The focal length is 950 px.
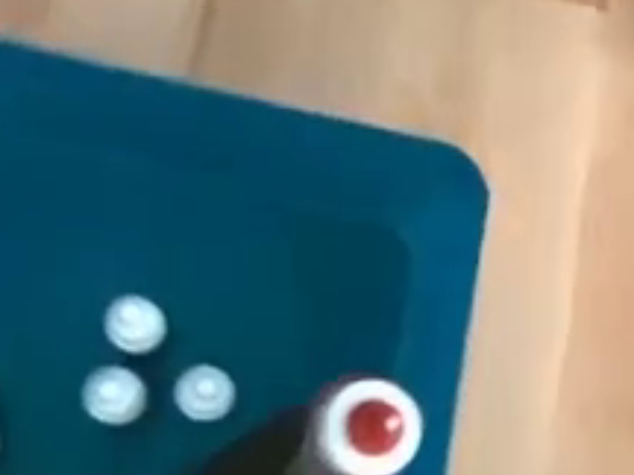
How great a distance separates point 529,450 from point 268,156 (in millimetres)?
150

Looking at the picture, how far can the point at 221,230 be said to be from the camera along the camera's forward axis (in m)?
0.37

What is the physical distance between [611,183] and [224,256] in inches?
6.48

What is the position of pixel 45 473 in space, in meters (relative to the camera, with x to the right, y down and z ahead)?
(-0.093, 0.082, 0.337)

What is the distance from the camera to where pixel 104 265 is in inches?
14.12

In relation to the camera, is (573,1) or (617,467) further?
(573,1)

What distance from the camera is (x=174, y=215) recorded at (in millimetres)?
367

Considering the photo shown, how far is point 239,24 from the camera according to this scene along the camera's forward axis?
393 millimetres

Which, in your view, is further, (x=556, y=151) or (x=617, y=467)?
(x=556, y=151)

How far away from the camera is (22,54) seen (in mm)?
313

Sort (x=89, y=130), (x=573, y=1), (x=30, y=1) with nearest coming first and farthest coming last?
(x=89, y=130) < (x=30, y=1) < (x=573, y=1)

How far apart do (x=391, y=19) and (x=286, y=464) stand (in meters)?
0.34

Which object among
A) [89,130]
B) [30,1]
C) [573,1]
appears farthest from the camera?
[573,1]

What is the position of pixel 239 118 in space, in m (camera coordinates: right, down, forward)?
(-0.024, -0.039, 0.325)

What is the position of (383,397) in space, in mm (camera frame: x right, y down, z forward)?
(19, 44, 262)

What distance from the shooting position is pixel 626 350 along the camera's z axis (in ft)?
1.24

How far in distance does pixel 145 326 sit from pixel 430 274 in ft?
0.36

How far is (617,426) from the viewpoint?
368mm

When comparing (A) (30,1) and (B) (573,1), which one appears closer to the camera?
(A) (30,1)

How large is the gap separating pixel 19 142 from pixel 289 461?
300 millimetres

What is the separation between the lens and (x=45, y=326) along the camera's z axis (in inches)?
13.80

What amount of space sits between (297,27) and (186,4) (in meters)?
0.04

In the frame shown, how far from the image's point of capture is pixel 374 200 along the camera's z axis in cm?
36.7
